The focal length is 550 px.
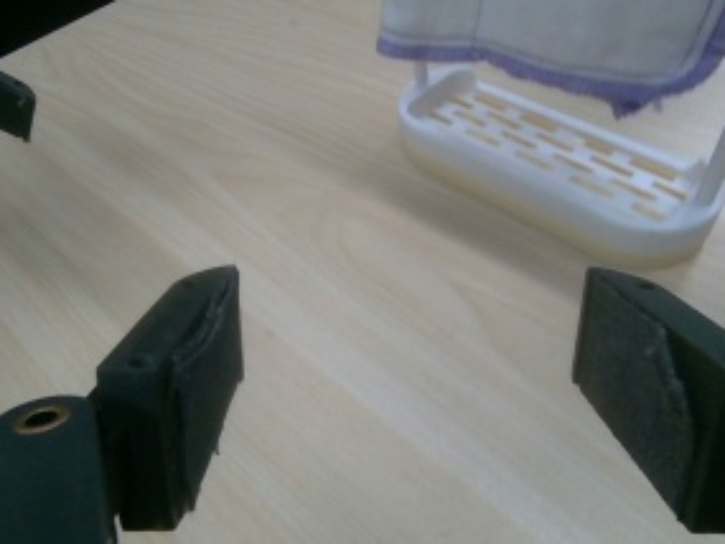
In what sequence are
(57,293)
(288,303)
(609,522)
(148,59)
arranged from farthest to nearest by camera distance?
1. (148,59)
2. (57,293)
3. (288,303)
4. (609,522)

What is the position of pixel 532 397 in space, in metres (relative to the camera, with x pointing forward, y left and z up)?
(0.211, -0.065, -0.048)

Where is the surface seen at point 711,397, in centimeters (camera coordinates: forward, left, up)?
(6.9, -4.3, -1.6)

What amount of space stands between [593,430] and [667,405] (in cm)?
13.7

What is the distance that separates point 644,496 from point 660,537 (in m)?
0.01

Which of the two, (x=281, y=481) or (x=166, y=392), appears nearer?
(x=166, y=392)

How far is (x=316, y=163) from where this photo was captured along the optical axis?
0.32 meters

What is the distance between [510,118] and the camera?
0.992 feet

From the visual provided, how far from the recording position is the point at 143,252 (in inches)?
11.24

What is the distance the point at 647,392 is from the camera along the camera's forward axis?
8.1 cm

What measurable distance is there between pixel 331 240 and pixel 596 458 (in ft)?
0.49

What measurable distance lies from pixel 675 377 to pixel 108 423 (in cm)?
7.4

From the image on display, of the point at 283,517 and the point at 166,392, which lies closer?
the point at 166,392

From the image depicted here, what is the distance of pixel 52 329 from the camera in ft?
0.86

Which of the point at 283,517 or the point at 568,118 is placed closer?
the point at 283,517

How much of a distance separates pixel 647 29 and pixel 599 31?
0.02 metres

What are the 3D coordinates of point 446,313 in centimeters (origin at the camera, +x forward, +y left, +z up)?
(24.0, -3.6, -1.8)

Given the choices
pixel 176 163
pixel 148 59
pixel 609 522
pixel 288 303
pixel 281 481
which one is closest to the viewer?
pixel 609 522

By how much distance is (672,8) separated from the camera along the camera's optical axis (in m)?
0.17

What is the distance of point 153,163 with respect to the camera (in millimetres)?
333

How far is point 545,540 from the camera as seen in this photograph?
0.18 metres

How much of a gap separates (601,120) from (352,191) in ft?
0.48

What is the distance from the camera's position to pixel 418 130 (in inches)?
11.23
